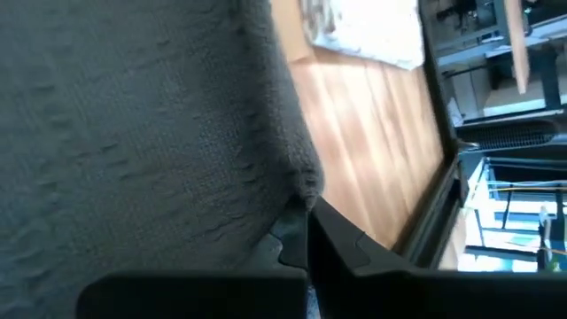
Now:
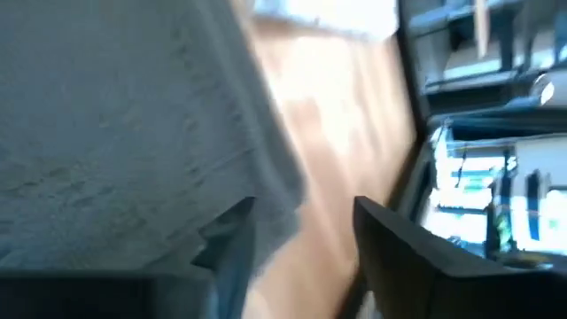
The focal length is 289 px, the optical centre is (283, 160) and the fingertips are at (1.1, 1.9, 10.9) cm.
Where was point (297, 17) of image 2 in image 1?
[343, 49]
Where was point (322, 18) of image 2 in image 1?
[363, 48]
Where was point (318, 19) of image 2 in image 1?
[360, 49]
